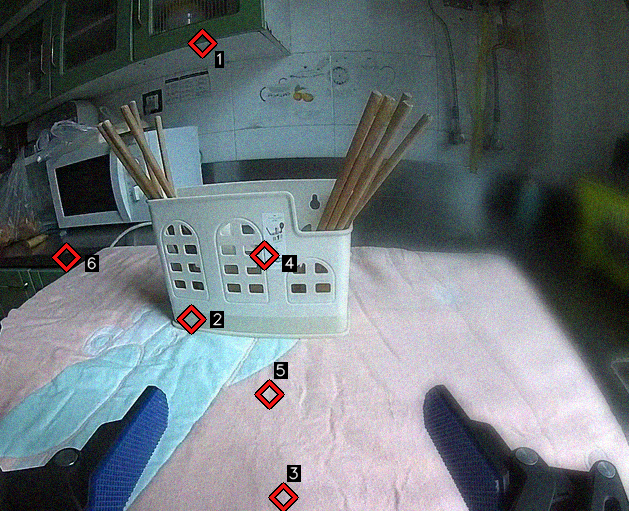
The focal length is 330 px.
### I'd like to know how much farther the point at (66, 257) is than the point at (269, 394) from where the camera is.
432 mm

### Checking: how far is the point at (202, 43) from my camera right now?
677 mm

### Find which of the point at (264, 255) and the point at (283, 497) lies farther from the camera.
The point at (264, 255)

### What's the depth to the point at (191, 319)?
331 mm

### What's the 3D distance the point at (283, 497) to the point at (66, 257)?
825 mm

